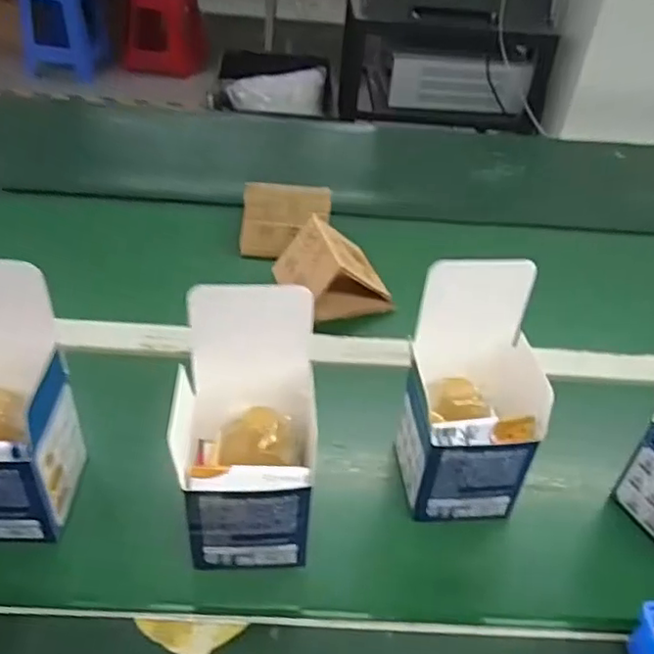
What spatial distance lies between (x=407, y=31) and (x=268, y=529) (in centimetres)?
198.4

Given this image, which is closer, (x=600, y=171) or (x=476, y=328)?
(x=476, y=328)

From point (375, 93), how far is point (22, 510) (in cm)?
202.7

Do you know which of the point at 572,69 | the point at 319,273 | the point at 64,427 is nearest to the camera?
the point at 64,427

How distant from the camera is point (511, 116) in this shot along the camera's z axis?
211.6 centimetres

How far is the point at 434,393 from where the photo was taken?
46.9 centimetres

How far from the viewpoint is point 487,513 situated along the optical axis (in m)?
0.478

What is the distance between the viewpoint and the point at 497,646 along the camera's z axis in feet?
1.360

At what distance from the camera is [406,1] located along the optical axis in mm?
1985

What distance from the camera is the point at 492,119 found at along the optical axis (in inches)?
83.87

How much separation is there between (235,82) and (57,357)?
2.387m

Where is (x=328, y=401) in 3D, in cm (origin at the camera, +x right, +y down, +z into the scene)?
(0.2, 9.0, 74.1)

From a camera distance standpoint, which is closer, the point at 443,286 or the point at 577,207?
the point at 443,286

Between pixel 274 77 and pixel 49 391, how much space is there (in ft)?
7.900

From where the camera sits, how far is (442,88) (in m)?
2.090

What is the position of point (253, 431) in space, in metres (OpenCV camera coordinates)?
(-0.050, 0.071, 0.418)

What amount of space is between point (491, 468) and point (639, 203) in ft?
2.580

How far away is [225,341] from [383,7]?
193.6 cm

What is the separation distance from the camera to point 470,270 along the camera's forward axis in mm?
440

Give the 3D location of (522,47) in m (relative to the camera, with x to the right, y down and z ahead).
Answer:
(0.694, -0.993, 2.196)

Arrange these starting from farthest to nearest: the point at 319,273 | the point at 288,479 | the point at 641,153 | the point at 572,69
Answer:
the point at 572,69
the point at 641,153
the point at 319,273
the point at 288,479

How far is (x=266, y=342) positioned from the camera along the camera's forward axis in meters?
0.409
